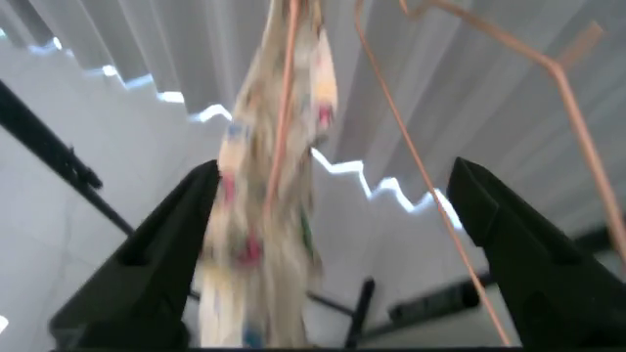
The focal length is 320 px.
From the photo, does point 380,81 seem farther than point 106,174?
No

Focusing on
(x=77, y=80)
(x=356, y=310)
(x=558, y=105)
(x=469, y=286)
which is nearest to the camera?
(x=469, y=286)

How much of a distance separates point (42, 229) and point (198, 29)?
2.780 feet

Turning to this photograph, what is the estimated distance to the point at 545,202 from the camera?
3.396 ft

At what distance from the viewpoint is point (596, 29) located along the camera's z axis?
627 mm

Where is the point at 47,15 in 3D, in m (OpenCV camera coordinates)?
(-1.018, -0.610, 1.193)

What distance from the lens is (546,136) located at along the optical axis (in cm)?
84.5

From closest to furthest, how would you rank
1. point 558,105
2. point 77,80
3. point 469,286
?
1. point 469,286
2. point 558,105
3. point 77,80

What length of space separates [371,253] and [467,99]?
0.601 m

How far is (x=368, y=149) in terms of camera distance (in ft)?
3.814

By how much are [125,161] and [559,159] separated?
4.759 ft

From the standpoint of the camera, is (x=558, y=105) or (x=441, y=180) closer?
(x=558, y=105)

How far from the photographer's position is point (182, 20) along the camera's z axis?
0.989 metres

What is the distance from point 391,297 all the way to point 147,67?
1274 mm

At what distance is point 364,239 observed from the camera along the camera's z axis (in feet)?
3.798

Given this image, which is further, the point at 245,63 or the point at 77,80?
the point at 77,80

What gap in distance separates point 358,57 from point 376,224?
61.3 centimetres

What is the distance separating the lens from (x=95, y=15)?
1.104 m

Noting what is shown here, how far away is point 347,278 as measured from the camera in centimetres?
108.4

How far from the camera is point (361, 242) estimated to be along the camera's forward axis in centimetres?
114.9

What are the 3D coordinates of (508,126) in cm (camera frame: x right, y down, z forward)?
(53.8, -13.2, 86.5)

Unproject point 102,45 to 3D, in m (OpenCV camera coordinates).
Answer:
(-0.820, -0.502, 1.215)

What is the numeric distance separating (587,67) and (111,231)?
4.634 feet
